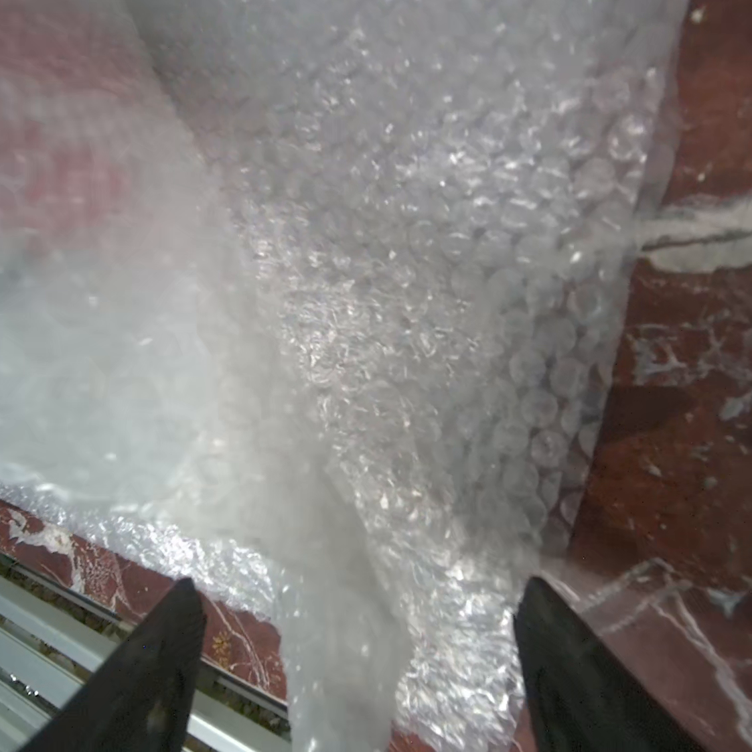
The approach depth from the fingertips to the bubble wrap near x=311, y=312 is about 8 centimetres.
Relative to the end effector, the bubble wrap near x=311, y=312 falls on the left.
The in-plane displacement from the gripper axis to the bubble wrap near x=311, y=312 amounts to 2 centimetres to the left and 3 centimetres up.
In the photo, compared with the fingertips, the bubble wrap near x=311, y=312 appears higher.
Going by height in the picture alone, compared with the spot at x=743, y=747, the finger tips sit higher.
